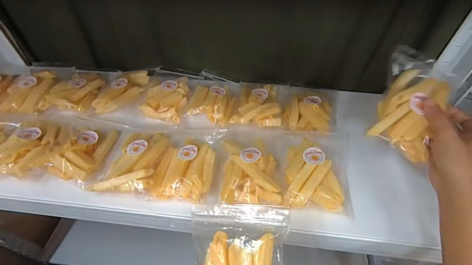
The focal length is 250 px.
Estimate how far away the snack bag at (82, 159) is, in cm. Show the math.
Edge pixels: (47, 171), (118, 131)
True size ≈ 12.3 cm
Apparent size = √((118 - 47)² + (171 - 131)²) = 81 px
Distance from the camera = focal length × true size / apparent size = 250 × 12.3 / 81 = 38.0 cm
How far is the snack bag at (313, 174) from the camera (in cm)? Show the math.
Edge pixels: (304, 137), (304, 207)
True size ≈ 10.2 cm
Apparent size = 207 - 137 = 70 px
Distance from the camera = focal length × true size / apparent size = 250 × 10.2 / 70 = 36.4 cm
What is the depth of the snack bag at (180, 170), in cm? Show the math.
Edge pixels: (154, 174), (213, 174)
True size ≈ 8.9 cm
Apparent size = 213 - 154 = 59 px
Distance from the camera = focal length × true size / apparent size = 250 × 8.9 / 59 = 37.7 cm
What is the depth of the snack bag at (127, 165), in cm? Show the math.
Edge pixels: (89, 189), (170, 140)
True size ≈ 14.1 cm
Apparent size = √((170 - 89)² + (189 - 140)²) = 95 px
Distance from the camera = focal length × true size / apparent size = 250 × 14.1 / 95 = 37.1 cm
